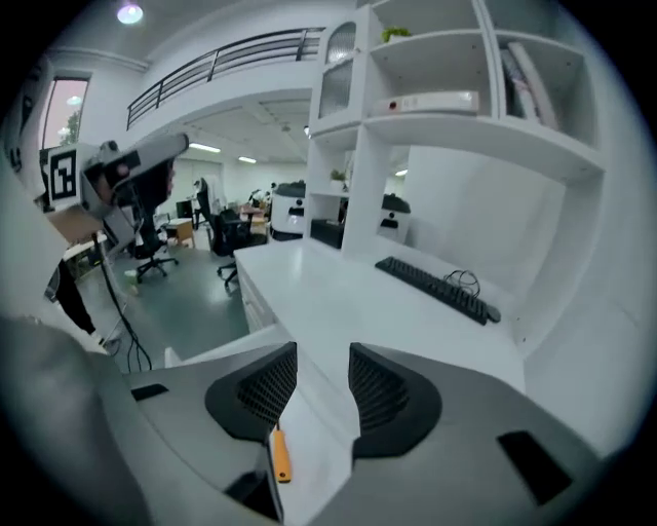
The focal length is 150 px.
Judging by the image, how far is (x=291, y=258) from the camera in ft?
1.953

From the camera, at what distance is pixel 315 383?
0.242 m

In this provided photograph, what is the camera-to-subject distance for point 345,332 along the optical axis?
12.00 inches

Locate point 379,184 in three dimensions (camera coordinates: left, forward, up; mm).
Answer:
(-232, 613, 358)

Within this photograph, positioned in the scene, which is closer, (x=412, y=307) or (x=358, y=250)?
(x=412, y=307)

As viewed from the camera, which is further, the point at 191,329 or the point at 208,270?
the point at 208,270

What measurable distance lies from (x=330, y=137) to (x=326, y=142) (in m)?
0.075

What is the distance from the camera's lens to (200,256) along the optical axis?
2152 millimetres

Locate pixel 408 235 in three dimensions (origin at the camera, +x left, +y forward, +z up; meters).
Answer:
(-0.873, 1.529, 0.326)

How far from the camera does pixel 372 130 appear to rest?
17.71 inches

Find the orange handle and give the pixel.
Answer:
[279, 455]

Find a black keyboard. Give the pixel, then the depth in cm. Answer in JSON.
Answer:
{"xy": [436, 288], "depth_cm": 46.8}

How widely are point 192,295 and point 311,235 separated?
1.525 meters

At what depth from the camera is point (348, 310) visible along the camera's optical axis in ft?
1.195

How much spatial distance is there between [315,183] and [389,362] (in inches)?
31.52

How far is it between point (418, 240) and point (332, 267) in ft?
3.871

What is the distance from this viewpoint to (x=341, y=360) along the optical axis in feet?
0.807

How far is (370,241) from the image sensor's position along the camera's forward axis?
744 mm

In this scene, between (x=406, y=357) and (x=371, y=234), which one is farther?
(x=371, y=234)
